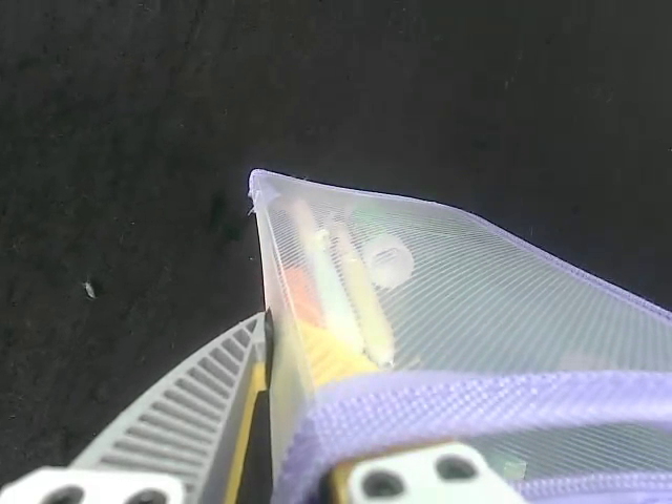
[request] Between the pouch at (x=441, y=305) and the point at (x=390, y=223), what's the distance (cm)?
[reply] 5.4 cm
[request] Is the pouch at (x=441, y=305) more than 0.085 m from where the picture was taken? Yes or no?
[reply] yes
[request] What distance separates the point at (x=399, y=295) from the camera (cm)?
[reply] 19.6 cm
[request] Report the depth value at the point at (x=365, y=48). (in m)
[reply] 0.241 m
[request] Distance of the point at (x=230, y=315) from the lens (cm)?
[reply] 25.0 cm
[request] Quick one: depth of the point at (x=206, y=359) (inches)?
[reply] 4.4 in
